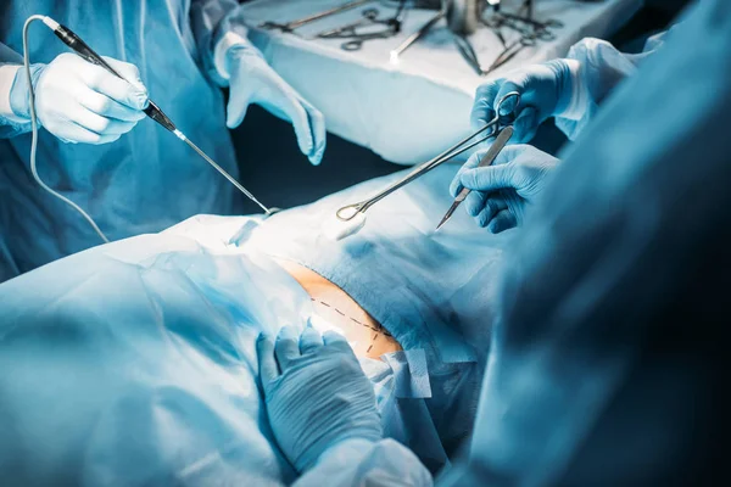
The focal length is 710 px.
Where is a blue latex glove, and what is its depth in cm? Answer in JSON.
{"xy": [314, 393], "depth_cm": 69.0}
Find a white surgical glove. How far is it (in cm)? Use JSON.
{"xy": [84, 99], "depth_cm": 79.9}
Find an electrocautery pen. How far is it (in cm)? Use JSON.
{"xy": [150, 107], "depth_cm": 80.1}
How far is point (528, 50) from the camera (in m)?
1.101
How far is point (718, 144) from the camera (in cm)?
41.2
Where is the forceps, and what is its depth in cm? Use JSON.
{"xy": [435, 162], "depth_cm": 84.9}
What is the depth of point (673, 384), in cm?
42.0
